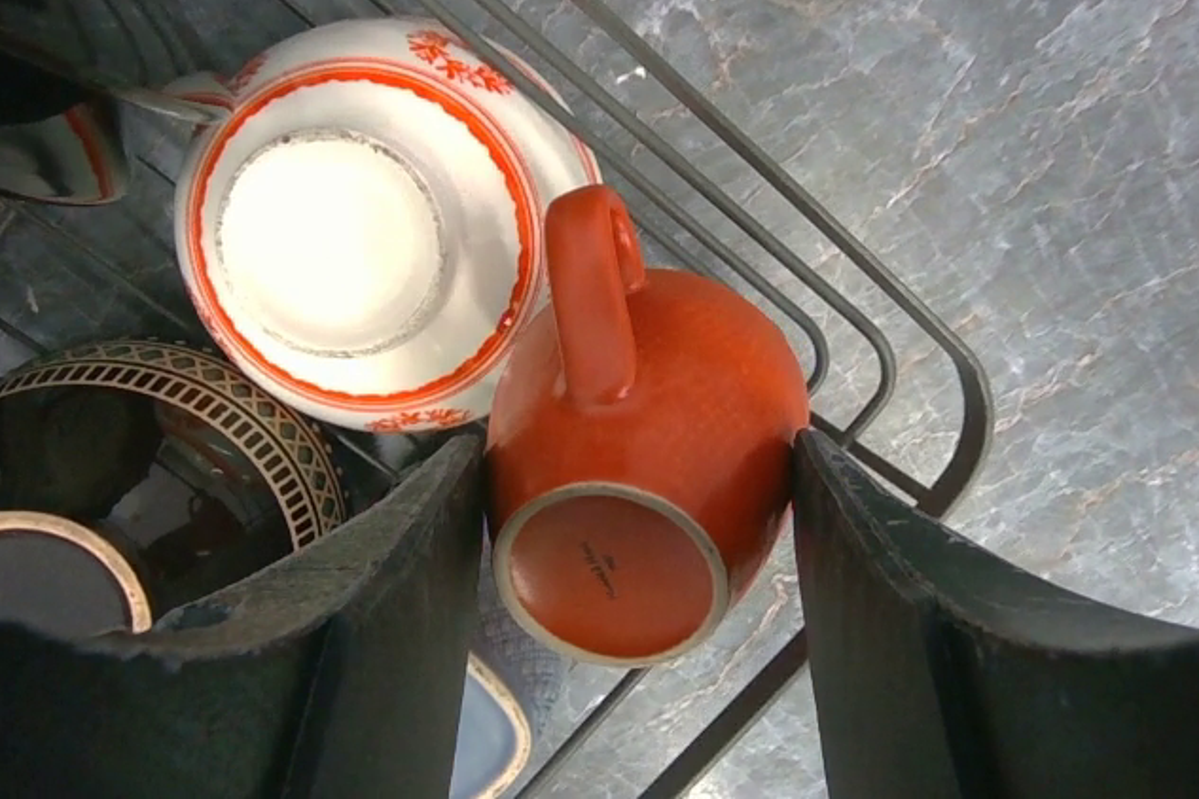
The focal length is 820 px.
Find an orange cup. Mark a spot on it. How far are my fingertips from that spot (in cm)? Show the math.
Where the fingertips would meet: pixel (653, 449), depth ≈ 14.9 cm
Orange cup: pixel (648, 415), depth ≈ 12.8 cm
Forward = object depth − fingertip depth = 12.8 − 14.9 = -2.1 cm
Right of the fingertips ≈ 0.0 cm
Down from the fingertips ≈ -0.8 cm
Total distance = √(forward² + right² + down²) = √((-2.1)² + 0.0² + (-0.8)²) = 2.2 cm
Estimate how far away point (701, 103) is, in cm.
25.2
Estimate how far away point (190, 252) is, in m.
0.189
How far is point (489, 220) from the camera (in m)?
0.185
